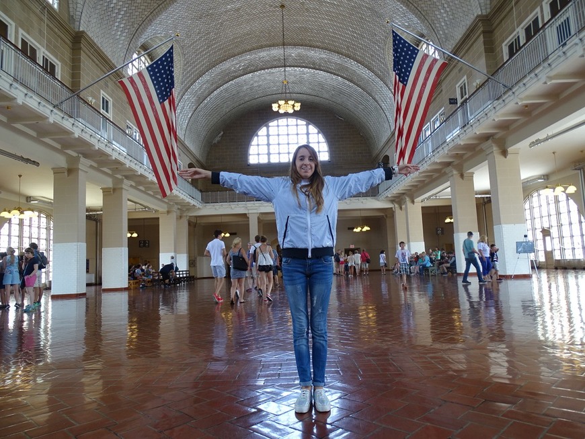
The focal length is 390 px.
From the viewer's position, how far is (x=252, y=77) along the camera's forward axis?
27.2 meters

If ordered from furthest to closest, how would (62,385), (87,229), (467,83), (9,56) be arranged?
(87,229)
(467,83)
(9,56)
(62,385)

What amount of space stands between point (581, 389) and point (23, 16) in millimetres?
15123

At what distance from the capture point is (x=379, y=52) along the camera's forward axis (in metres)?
21.0

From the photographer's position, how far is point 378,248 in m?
33.3

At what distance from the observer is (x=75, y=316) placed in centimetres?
762

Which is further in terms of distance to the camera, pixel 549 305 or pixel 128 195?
pixel 128 195

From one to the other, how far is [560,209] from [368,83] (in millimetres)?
13098

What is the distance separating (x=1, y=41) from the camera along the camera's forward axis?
9148 millimetres

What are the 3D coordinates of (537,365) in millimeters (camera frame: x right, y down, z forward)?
(1914, 1140, 3078)

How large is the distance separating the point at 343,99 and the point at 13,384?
28947 millimetres

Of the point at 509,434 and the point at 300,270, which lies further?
the point at 300,270

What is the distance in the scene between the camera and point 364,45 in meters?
21.5

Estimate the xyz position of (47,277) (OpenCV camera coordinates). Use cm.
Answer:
(-1397, 330, 2247)

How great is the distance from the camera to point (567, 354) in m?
3.33

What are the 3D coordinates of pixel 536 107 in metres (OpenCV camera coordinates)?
(6.83, -3.14, 11.01)

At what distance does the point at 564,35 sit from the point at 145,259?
30.8m

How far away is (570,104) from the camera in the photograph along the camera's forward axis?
10125mm

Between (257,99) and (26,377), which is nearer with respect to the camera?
(26,377)

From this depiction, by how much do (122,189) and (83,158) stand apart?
3203mm

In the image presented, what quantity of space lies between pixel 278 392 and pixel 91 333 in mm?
3929

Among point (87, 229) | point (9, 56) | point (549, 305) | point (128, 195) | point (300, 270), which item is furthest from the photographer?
point (87, 229)

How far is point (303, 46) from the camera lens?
23.7 meters
